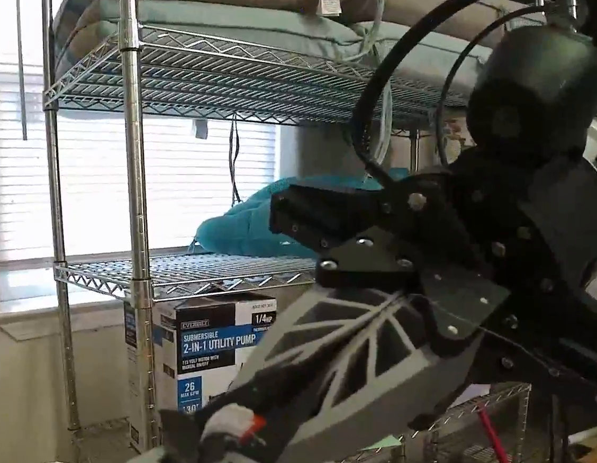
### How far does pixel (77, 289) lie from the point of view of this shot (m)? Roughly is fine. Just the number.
1.15

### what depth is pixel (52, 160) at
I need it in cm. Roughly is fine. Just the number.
105

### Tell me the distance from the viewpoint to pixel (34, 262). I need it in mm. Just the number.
1138

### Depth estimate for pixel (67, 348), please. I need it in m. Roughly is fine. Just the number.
1.08

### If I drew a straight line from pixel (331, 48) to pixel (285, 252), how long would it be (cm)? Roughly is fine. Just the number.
42

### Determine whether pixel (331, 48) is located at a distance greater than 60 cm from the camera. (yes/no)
Yes

